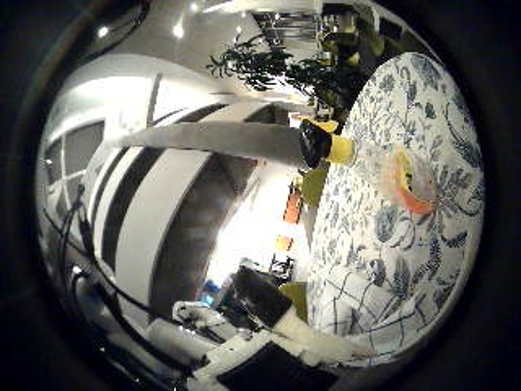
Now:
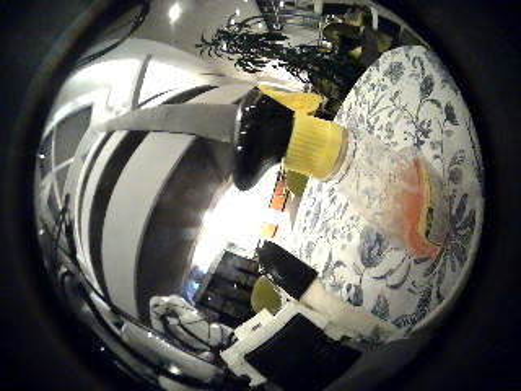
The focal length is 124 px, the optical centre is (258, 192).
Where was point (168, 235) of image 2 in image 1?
[185, 247]
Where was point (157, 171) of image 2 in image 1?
[175, 186]
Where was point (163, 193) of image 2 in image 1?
[181, 207]
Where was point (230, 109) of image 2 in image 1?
[242, 127]
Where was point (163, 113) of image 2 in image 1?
[179, 130]
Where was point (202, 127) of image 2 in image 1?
[217, 144]
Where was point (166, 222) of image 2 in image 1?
[184, 234]
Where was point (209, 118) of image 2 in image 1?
[224, 135]
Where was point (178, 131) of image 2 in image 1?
[194, 147]
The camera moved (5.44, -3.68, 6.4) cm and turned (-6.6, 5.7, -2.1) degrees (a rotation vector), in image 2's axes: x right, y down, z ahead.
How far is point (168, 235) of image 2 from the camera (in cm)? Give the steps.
In image 1: (185, 247)
Lens distortion: too large to triangulate
Depth by eye ≈ 188.6 cm
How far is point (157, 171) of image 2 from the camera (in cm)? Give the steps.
In image 1: (175, 186)
Lens distortion: too large to triangulate
Depth by eye ≈ 159.2 cm
